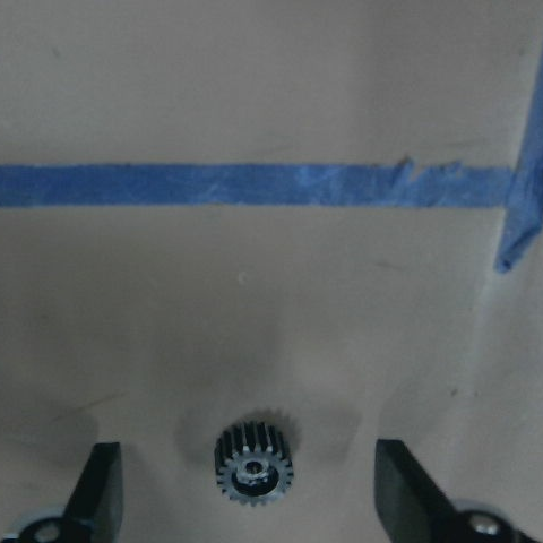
In 3D, how far are the fingertips from the smaller black gear located at (253,464), in centimeters? Just the number. -> 1.0
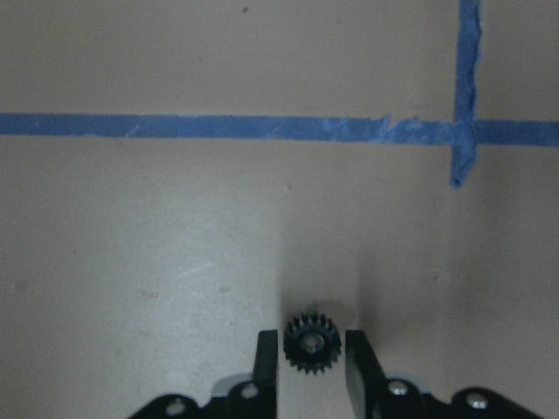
In 3D, how far are the fingertips from the smaller black gear located at (311,336), in centimeters? Just the number. -> 0.8
